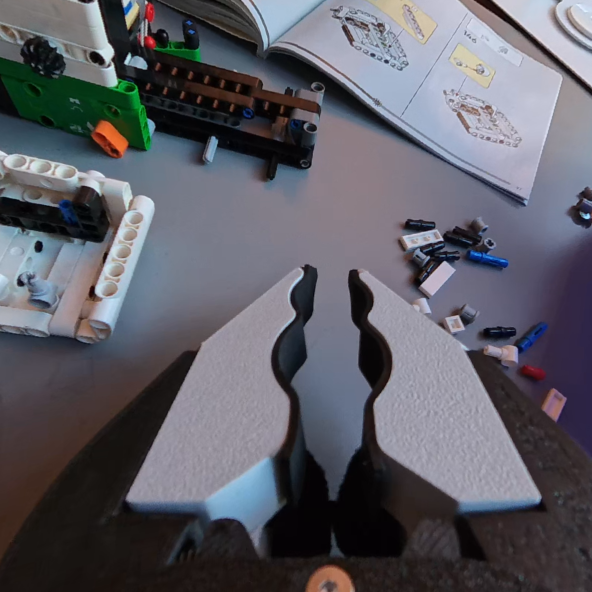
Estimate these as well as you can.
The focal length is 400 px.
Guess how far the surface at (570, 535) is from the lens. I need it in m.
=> That's 0.053 m.
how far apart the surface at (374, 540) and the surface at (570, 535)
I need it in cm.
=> Roughly 10.1 cm in a straight line.
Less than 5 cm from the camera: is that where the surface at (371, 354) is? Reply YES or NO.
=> NO
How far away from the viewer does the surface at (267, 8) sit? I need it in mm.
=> 257 mm.
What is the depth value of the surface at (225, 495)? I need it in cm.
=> Its depth is about 6.5 cm.
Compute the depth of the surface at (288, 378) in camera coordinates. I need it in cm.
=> The surface at (288, 378) sits about 10.4 cm away.
